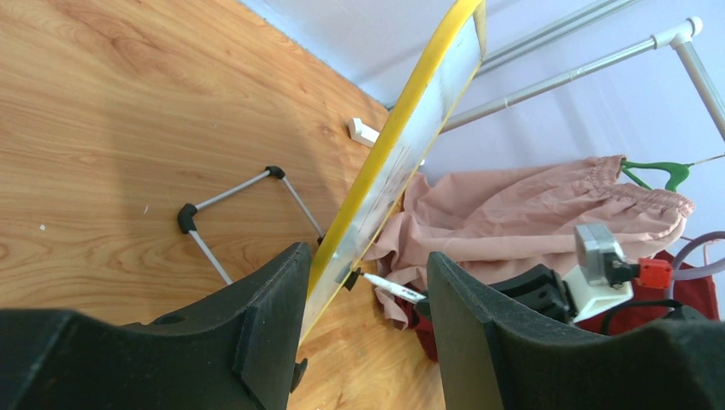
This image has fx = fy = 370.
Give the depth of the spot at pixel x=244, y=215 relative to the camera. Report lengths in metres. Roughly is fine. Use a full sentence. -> The distance between the lens and the spot at pixel x=244, y=215 is 0.35 m.
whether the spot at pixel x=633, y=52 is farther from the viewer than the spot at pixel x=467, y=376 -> yes
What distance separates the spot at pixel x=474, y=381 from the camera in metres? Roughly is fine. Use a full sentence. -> The spot at pixel x=474, y=381 lies at roughly 0.08 m from the camera.
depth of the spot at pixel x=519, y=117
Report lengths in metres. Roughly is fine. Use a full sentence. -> The photo places the spot at pixel x=519, y=117 at a depth of 0.85 m.
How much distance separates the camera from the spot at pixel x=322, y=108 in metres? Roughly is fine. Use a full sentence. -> The spot at pixel x=322, y=108 is at a depth of 0.59 m.
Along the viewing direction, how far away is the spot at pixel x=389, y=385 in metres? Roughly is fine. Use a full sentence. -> The depth of the spot at pixel x=389, y=385 is 0.48 m.
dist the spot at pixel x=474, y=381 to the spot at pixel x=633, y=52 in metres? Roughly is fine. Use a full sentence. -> Measured point to point, the spot at pixel x=474, y=381 and the spot at pixel x=633, y=52 are 0.73 m apart.
